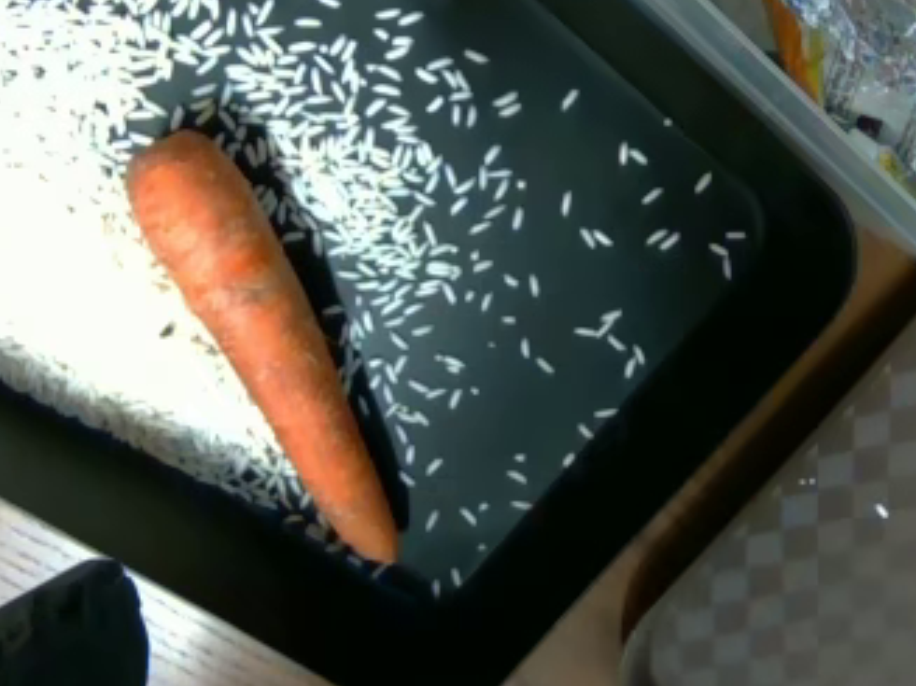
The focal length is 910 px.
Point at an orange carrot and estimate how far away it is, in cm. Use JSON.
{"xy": [203, 225], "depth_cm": 21.9}
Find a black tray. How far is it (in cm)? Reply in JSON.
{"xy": [421, 651], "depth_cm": 28.3}
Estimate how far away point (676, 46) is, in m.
0.24
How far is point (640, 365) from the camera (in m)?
0.28
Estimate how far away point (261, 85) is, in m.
0.24
